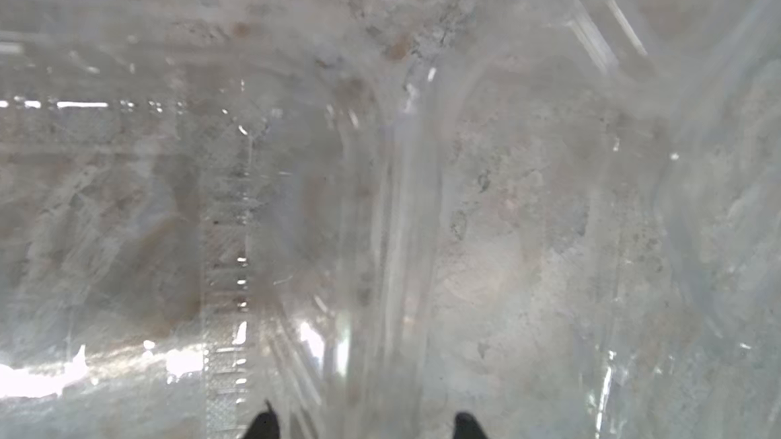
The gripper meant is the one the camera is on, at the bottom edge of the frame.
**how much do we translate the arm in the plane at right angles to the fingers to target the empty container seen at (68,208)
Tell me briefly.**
You'd go 7.3 centimetres left and 3.4 centimetres up.

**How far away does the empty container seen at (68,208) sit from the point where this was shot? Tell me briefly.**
Its depth is about 10.7 centimetres.

